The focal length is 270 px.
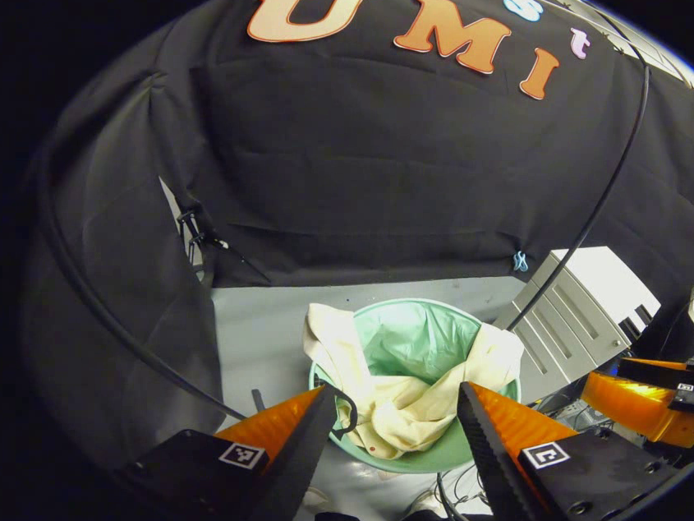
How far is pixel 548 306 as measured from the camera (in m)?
0.616

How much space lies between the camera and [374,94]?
1.901 feet

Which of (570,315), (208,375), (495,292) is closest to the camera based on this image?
(570,315)

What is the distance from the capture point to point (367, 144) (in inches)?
27.57

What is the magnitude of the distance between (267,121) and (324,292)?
0.788 meters

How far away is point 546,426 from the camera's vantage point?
6.8cm

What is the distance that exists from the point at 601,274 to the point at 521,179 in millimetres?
499

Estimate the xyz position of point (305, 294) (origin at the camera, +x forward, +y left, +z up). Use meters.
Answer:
(1.097, 0.181, -0.161)

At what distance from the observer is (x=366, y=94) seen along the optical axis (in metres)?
0.581

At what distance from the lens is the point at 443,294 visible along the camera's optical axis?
117.7cm

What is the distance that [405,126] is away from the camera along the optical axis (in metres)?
0.656

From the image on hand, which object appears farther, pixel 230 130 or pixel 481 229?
pixel 481 229

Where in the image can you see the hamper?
[437,457]

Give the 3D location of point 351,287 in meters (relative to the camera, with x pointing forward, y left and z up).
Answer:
(1.157, -0.017, -0.133)

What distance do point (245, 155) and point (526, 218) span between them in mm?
1125

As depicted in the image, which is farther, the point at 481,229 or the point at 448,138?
the point at 481,229

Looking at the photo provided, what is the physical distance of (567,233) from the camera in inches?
40.26

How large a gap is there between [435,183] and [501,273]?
780 millimetres

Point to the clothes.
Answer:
[404, 387]
